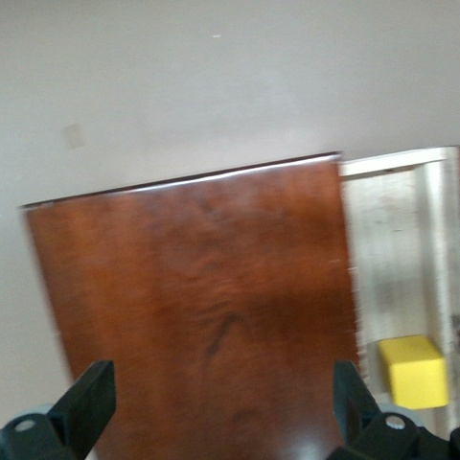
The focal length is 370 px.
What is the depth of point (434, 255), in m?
0.331
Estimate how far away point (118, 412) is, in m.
0.333
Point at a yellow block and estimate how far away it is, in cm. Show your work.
Pixel: (412, 370)
Endpoints: (409, 337), (419, 408)
Apparent size = √((419 − 409)² + (408 − 337)²) = 72 px
Physical size ≈ 6.6 cm
Depth = focal length × physical size ÷ apparent size = 370 × 6.6 ÷ 72 = 33.9 cm
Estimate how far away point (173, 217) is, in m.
0.288
